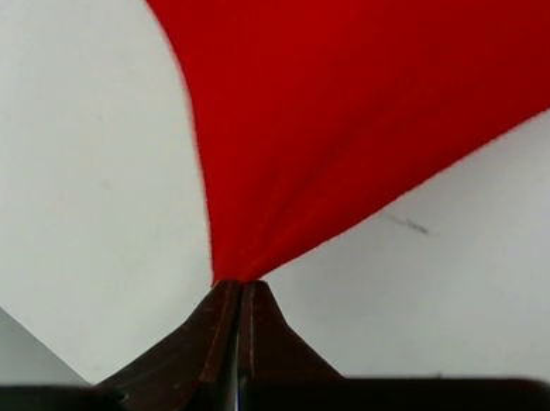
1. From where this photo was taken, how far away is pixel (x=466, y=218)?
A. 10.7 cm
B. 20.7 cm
B
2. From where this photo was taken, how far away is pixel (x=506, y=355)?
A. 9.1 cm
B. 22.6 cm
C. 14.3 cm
B
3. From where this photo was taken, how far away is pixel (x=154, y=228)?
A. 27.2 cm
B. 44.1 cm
A
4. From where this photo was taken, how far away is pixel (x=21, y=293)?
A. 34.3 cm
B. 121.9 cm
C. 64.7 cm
A
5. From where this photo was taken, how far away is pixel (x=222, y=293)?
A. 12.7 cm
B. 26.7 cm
A
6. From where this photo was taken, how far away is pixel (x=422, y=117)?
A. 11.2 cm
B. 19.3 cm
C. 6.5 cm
B
